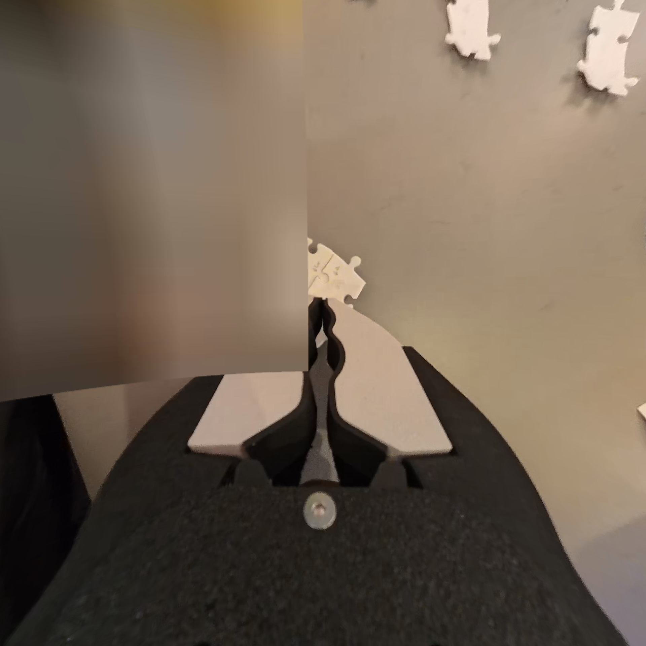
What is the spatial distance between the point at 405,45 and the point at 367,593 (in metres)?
0.26

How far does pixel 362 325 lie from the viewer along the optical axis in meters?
0.10

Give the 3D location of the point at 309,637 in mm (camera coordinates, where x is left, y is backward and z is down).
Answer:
(2, -37, 42)

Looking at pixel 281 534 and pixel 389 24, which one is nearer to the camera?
pixel 281 534

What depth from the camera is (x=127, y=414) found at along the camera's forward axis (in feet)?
0.50

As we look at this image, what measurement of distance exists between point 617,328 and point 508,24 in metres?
0.21

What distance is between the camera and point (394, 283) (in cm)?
16.4

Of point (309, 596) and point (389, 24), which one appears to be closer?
point (309, 596)

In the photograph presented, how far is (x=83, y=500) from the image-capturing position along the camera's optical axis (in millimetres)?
153

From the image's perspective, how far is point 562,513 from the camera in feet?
0.53

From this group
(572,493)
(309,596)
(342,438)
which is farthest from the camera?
(572,493)

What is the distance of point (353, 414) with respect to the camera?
0.234 feet

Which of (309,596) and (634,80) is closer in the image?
(309,596)

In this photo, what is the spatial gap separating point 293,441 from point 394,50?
233mm

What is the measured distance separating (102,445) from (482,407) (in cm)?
21.9

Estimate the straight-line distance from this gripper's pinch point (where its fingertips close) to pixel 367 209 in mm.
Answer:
69

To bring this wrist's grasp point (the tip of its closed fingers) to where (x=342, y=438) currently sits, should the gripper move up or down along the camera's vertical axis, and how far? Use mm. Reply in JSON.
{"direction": "down", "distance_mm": 40}

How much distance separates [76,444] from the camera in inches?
5.91

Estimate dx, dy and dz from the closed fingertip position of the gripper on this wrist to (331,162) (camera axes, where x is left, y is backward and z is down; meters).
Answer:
(-0.006, -0.023, -0.088)

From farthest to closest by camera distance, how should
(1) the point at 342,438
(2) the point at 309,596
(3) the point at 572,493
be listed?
(3) the point at 572,493
(1) the point at 342,438
(2) the point at 309,596

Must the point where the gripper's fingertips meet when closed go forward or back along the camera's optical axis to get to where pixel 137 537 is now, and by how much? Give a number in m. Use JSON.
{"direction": "back", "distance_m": 0.097}

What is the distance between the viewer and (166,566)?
42mm

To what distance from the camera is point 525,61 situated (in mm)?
175

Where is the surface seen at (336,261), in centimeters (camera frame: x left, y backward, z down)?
(-0.8, -16.0, -3.6)

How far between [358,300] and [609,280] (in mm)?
159

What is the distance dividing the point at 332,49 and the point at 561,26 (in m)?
0.15

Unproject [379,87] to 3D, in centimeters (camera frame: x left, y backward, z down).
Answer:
(-3.5, -17.0, -14.7)
